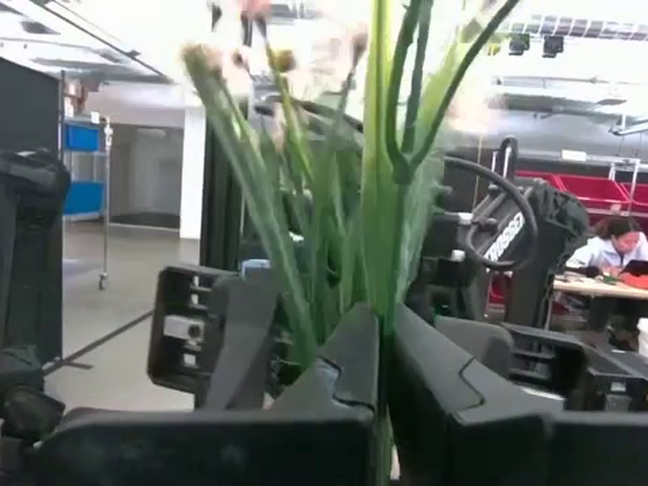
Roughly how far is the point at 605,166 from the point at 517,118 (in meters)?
0.926

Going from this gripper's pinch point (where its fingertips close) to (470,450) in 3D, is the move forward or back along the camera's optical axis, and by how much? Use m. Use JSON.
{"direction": "back", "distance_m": 0.056}

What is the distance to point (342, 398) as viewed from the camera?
6.1 centimetres

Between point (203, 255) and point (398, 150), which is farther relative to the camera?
point (203, 255)

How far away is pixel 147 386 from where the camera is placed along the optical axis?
253.4 cm

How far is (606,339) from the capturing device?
2.848m

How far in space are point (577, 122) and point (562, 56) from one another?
0.638 m

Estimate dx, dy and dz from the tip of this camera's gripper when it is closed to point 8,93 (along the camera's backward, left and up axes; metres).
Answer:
(-2.075, 1.559, 0.751)

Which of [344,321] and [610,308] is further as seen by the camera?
[610,308]

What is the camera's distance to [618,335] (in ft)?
9.191

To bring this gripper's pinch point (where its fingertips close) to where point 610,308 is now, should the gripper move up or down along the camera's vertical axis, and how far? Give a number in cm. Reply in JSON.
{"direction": "down", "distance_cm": 41.9}

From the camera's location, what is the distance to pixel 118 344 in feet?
10.088

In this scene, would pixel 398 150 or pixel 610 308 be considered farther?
pixel 610 308

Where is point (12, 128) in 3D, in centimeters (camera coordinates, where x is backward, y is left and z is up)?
(-221.0, 154.4, 56.6)

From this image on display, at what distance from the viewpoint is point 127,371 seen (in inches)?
106.48

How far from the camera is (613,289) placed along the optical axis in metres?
2.611

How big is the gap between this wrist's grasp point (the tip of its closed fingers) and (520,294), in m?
0.418

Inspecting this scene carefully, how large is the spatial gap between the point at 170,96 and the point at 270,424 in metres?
5.227

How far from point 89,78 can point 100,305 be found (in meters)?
2.450

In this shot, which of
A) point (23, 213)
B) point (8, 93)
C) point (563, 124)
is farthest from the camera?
point (563, 124)

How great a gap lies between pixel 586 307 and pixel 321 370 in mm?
3473

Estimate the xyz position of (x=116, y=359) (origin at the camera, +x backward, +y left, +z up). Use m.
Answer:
(-2.841, 1.330, -0.751)

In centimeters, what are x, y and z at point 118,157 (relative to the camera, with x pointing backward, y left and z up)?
(-477.8, 221.6, 92.4)

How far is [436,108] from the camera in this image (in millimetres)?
105

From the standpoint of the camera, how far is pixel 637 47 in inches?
153.19

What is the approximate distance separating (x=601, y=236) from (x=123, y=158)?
461.2cm

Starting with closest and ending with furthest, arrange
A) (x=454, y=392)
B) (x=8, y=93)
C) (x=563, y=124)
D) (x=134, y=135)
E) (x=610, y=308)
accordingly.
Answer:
(x=454, y=392) → (x=8, y=93) → (x=610, y=308) → (x=563, y=124) → (x=134, y=135)
